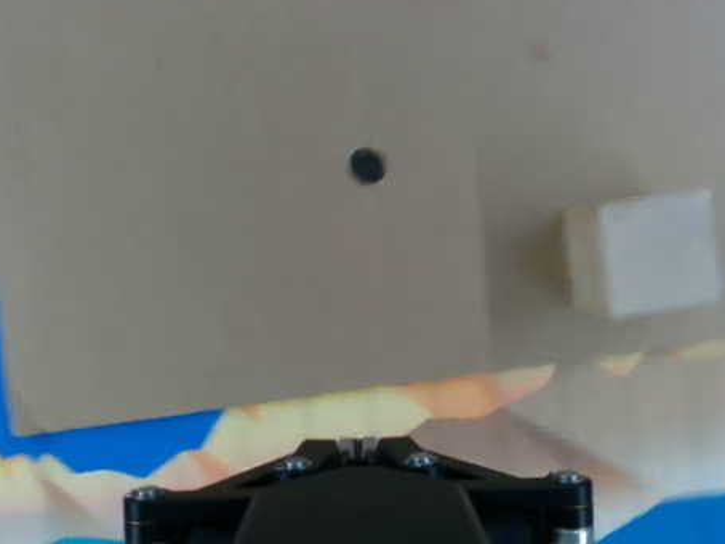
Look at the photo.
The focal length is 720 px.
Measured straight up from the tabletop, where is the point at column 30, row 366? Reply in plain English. Its height is 0.0 inches.
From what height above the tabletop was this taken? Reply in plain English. It's 17.3 inches up.
